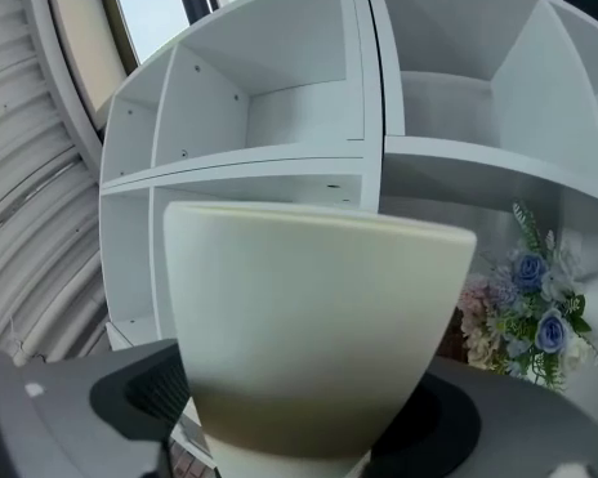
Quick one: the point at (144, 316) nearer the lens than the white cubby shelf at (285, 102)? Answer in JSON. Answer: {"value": false}
